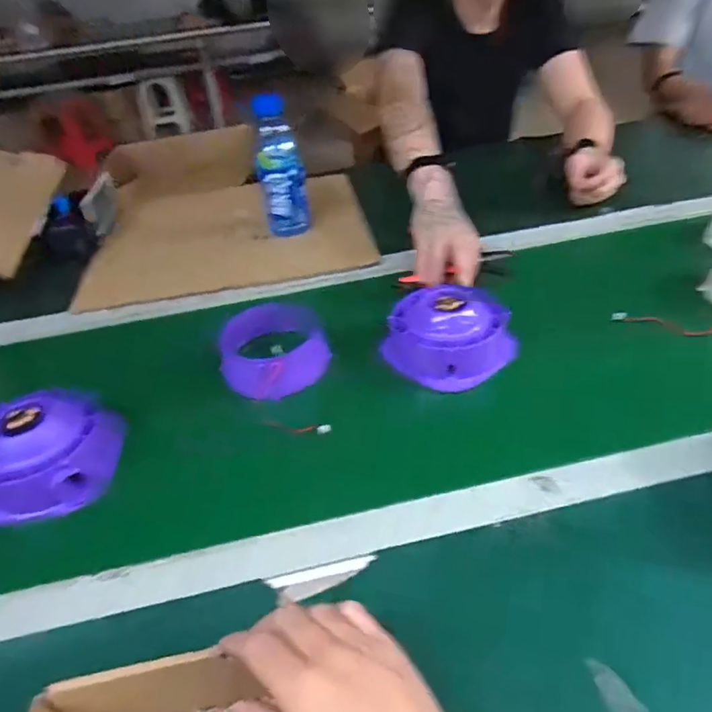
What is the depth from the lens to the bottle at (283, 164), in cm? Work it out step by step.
Edges: (263, 93), (291, 236)
Real size parallel to the image plane ≈ 22.7 cm
Apparent size = √((291 − 263)² + (236 − 93)²) = 146 px
Focal length ≈ 530 px
Depth = focal length × real size / apparent size = 530 × 22.7 / 146 = 82.4 cm
